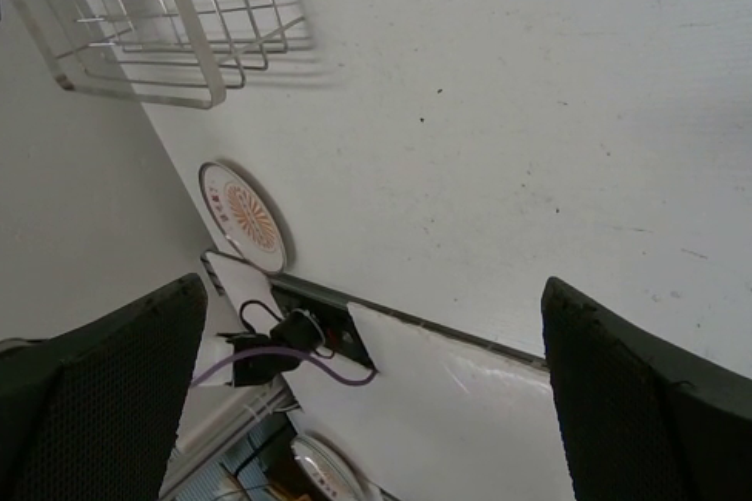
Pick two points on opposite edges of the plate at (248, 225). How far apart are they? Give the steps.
Real span ≈ 17.6 cm
Edges: (205, 164), (279, 270)
Span in the image = sqrt((279 - 205)^2 + (270 - 164)^2) = 129 px
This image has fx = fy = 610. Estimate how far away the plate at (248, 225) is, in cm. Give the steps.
Depth = focal length * real span / span in the image = 610 * 17.6 / 129 = 83.2 cm
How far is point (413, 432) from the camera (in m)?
0.858
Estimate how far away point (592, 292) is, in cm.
46.0
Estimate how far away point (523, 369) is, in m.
0.572
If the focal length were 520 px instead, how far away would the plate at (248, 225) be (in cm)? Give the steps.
Depth = focal length * real span / span in the image = 520 * 17.6 / 129 = 70.9 cm
